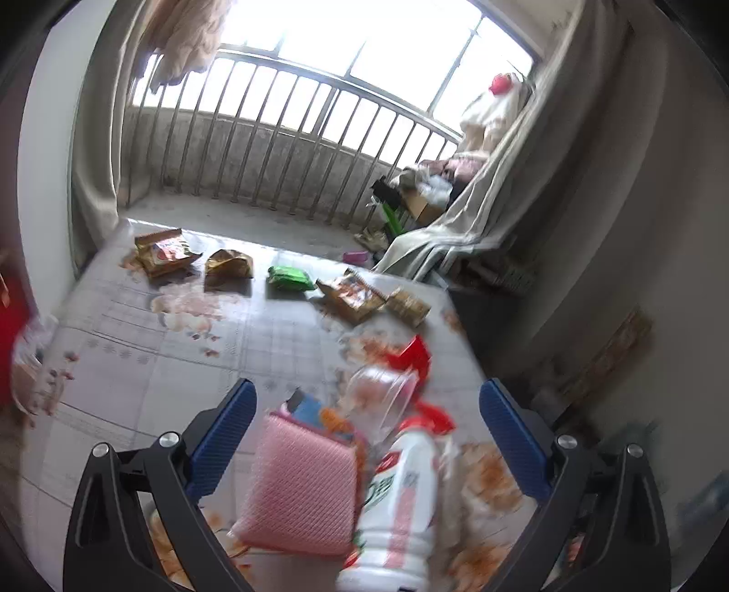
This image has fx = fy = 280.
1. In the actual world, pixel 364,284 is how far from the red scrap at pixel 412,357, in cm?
17.1 cm
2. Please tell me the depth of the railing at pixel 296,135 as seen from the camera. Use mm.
1660 mm
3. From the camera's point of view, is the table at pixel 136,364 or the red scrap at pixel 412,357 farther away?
the red scrap
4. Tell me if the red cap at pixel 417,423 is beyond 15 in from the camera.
no
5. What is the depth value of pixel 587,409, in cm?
128.0 cm
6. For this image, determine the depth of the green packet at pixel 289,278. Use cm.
43.8 cm
